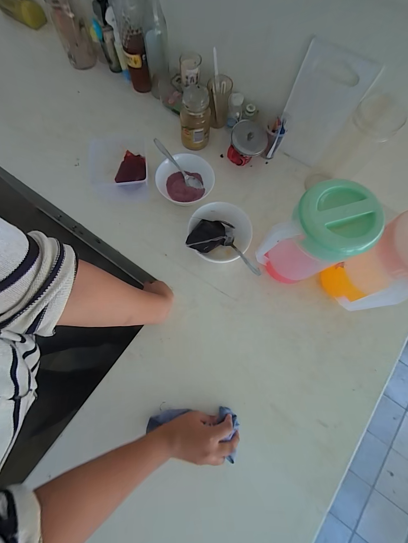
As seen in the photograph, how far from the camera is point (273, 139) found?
0.598 m

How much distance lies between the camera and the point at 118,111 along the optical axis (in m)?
0.687

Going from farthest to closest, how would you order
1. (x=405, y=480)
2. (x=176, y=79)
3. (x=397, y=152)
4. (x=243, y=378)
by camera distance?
(x=405, y=480), (x=176, y=79), (x=397, y=152), (x=243, y=378)

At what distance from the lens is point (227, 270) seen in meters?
0.546

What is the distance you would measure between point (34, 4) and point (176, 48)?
1.724 ft

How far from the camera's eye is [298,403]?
47.6 cm

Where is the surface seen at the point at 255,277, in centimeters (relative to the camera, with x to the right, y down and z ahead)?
(11.9, 1.7, 53.6)

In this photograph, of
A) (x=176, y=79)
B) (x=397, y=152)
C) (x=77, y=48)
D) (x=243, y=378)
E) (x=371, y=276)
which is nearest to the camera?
(x=371, y=276)

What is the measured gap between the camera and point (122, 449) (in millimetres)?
352

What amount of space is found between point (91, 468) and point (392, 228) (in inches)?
23.10

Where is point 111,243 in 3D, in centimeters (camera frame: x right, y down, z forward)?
(-23.9, -7.0, 56.1)

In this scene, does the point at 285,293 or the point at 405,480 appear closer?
the point at 285,293

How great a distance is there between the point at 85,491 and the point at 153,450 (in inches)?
4.16

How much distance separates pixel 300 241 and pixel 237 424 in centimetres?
37.3

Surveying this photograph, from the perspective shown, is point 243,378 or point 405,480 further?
point 405,480

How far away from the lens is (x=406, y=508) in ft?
3.389

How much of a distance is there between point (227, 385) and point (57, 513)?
1.079ft

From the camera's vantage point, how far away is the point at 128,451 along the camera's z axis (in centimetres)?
35.0

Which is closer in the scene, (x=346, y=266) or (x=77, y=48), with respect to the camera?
(x=346, y=266)

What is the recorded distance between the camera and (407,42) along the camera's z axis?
403 millimetres

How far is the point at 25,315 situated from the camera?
222mm

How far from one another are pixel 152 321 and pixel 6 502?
29.3cm

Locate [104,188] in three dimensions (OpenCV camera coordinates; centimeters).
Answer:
(-23.5, -19.2, 51.4)
